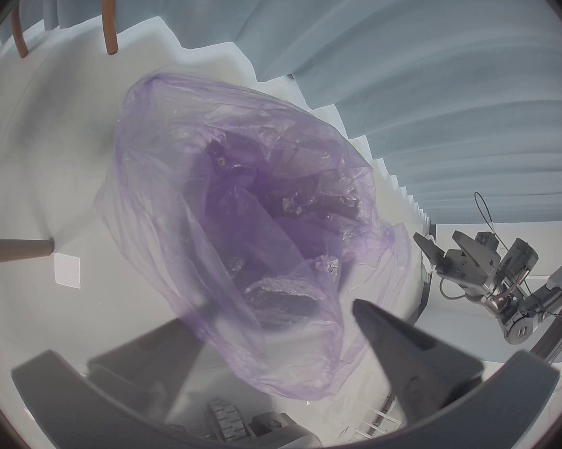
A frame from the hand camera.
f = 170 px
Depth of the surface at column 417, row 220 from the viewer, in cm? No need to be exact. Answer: About 128 centimetres
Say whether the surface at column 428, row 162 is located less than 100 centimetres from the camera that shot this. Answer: Yes
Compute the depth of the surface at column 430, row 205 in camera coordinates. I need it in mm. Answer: About 1161 millimetres
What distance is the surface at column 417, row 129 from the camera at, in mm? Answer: About 479 millimetres
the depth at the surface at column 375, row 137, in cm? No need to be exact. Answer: About 62 centimetres
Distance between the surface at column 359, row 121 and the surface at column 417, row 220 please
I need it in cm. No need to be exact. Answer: About 127 centimetres
